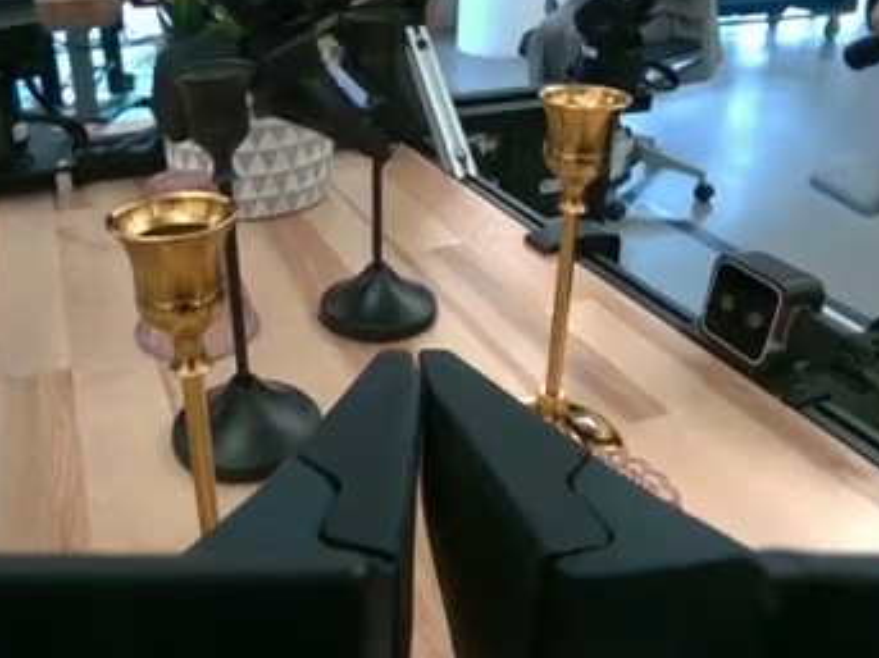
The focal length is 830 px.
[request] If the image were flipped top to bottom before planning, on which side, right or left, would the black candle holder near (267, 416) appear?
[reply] left
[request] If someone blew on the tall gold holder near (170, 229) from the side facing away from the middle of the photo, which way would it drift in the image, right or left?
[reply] right
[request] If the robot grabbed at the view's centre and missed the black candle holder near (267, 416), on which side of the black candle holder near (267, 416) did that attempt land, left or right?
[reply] right
